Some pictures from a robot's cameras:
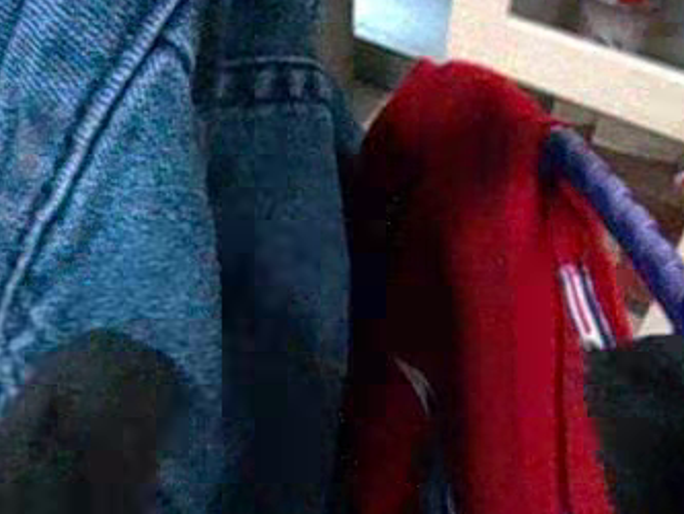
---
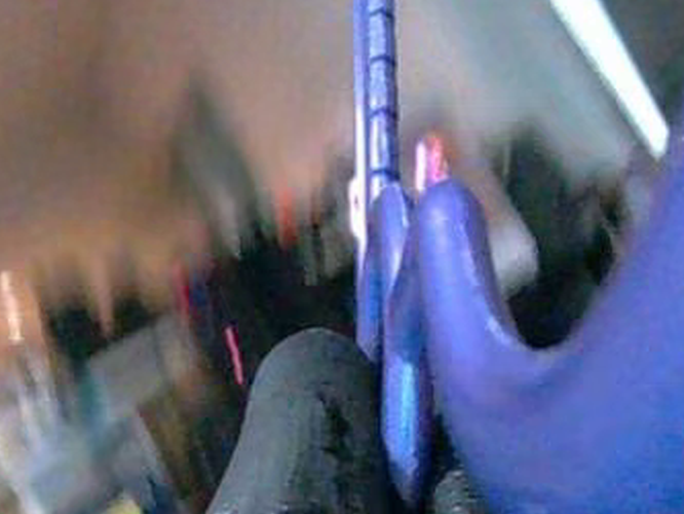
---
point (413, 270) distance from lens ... 76 mm
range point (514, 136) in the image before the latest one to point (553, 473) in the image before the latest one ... 86 mm
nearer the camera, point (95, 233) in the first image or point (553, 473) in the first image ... point (95, 233) in the first image
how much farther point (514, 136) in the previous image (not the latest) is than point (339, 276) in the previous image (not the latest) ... 29 mm
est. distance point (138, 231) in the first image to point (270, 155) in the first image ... 67 mm
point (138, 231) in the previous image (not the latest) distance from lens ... 123 mm
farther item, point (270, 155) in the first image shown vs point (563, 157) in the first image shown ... point (563, 157) in the first image shown
